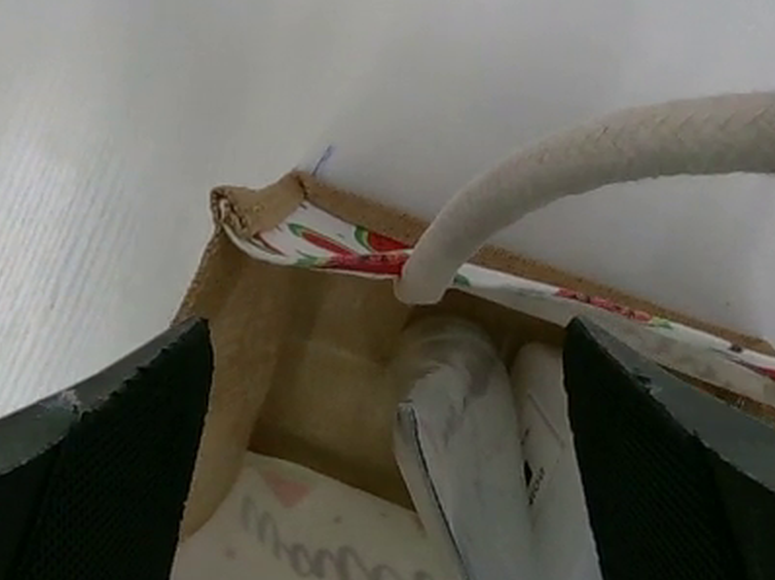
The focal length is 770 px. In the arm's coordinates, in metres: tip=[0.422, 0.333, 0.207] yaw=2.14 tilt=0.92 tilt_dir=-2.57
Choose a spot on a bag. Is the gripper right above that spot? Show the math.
Bag: pixel (335, 265)
Where the gripper would land: (390, 289)
Offset right in the picture ≈ -0.012 m
Offset up in the picture ≈ 0.013 m
Picture right, in the arm's axes = (cos(yaw), sin(yaw)) = (cos(2.14), sin(2.14)) = (-0.539, 0.842)
Picture up, in the arm's axes = (-sin(yaw), cos(yaw)) = (-0.842, -0.539)
Move = offset right × picture right + offset up × picture up = -0.012 × (-0.539, 0.842) + 0.013 × (-0.842, -0.539) = (-0.004, -0.017) m
Target = tip + move = (0.422, 0.333) + (-0.004, -0.017) = (0.418, 0.316) m
Distance to move = √((-0.004)² + (-0.017)²) = 0.017 m
Lined up (within 0.02 m)? 0.017 < 0.02, so yes
